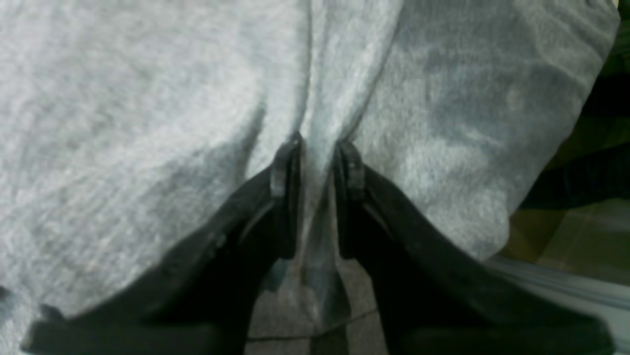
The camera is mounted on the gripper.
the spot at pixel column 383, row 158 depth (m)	0.126
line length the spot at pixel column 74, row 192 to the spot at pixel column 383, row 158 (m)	0.122
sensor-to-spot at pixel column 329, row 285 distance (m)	0.117
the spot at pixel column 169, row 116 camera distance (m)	0.106
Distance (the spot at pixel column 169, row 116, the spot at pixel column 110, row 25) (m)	0.040
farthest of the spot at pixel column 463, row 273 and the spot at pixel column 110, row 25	spot at pixel column 110, row 25
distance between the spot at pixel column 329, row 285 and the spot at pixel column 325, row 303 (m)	0.008
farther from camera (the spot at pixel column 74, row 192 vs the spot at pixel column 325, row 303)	spot at pixel column 325, row 303
